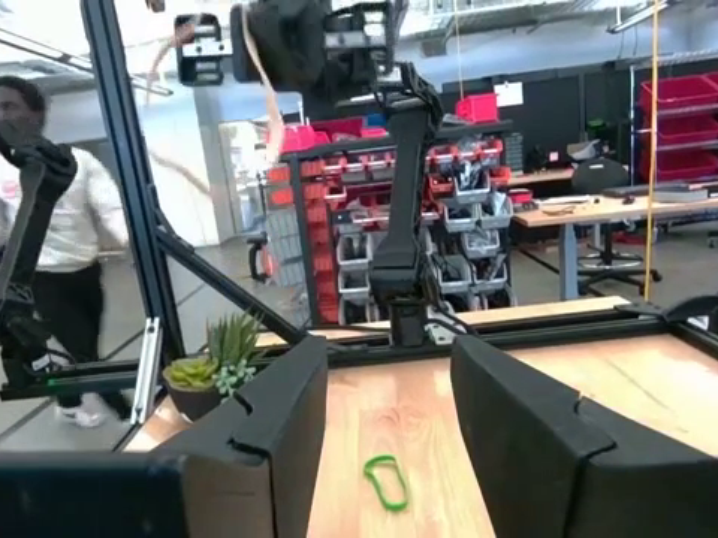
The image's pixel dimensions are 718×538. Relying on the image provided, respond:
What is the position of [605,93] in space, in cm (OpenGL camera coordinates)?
(185.8, 133.1, -372.7)

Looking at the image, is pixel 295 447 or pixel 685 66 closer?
pixel 295 447

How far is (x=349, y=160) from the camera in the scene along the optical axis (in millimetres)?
2240

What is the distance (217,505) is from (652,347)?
0.729 metres

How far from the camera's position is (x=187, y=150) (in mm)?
4756

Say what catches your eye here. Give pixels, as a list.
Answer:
- person [80, 217]

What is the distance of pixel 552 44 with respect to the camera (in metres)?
4.396

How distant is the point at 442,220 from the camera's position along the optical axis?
218.7 cm

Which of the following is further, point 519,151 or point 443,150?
point 519,151

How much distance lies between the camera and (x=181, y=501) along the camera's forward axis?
0.035 meters

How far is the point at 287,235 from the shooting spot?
263.8cm

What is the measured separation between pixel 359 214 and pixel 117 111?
167.5 cm

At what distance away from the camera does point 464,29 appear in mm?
4467

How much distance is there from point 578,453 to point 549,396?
0.015 metres

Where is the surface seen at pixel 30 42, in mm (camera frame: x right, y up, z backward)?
(-2683, 1850, -3824)

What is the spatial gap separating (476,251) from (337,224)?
2.135ft

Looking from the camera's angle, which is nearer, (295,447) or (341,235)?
(295,447)

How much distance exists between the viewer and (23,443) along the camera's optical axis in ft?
7.012
